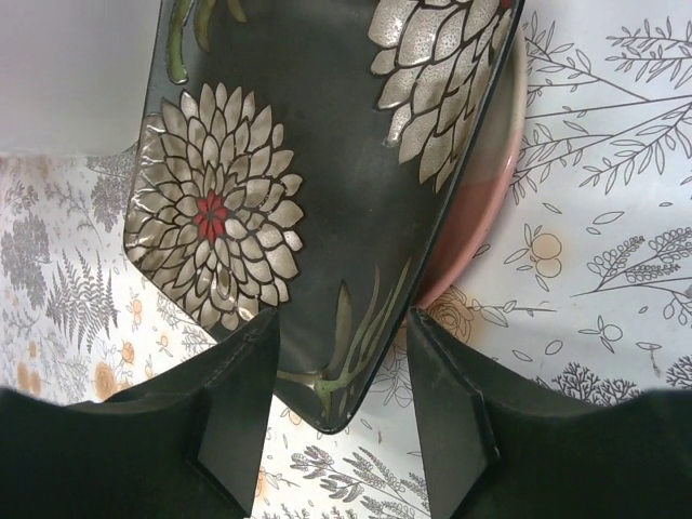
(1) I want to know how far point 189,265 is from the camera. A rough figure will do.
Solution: 247 mm from the camera.
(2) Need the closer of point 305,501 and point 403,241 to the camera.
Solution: Point 403,241 is closer to the camera.
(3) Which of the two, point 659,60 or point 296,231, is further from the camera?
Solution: Point 296,231 is farther.
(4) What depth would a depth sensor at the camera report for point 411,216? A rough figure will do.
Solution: Around 159 mm.
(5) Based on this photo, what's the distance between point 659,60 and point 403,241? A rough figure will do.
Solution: They're about 99 mm apart.
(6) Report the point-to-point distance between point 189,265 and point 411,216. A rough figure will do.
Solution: Roughly 146 mm in a straight line.
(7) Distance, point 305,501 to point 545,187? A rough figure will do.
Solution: Best guess: 206 mm.
